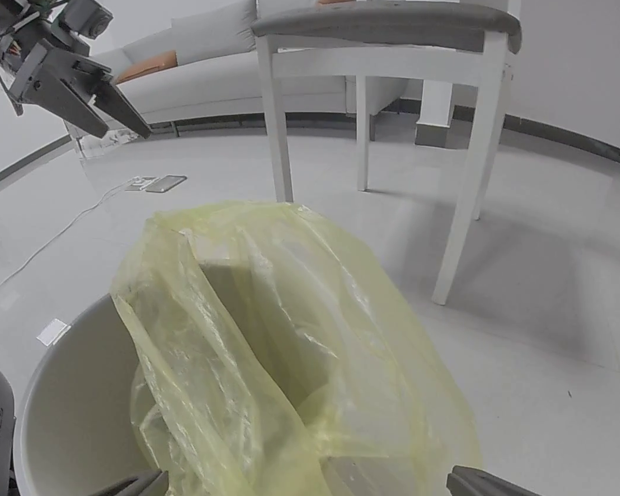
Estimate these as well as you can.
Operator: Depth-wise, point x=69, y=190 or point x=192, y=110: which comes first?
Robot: Point x=69, y=190
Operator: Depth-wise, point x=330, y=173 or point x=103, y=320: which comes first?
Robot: Point x=103, y=320
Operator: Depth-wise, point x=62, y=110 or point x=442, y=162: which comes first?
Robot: Point x=62, y=110
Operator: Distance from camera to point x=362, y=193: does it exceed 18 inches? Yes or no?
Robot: Yes
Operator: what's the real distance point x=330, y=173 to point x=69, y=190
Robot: 52.6 inches
